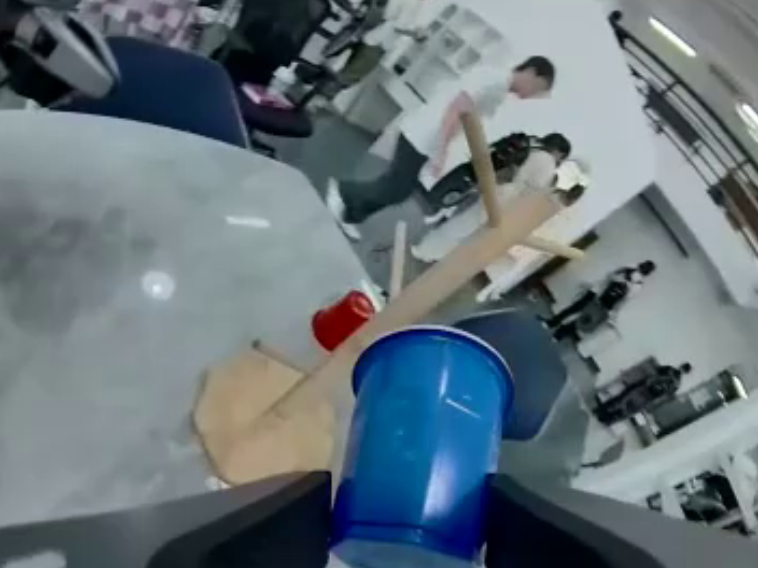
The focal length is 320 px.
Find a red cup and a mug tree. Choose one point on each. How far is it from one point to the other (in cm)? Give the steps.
Red cup: pixel (345, 317), depth ≈ 42.9 cm
Mug tree: pixel (261, 418), depth ≈ 31.7 cm
Difference across the image ≈ 12.7 cm
Depth difference = 42.9 − 31.7 = 11.2 cm
Total distance = √(difference across the image² + depth difference²) = √(12.7² + 11.2²) = 16.9 cm
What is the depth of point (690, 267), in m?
3.929
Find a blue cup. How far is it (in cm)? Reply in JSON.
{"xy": [416, 448], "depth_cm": 9.4}
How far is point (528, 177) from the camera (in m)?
2.163
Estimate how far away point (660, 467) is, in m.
1.814
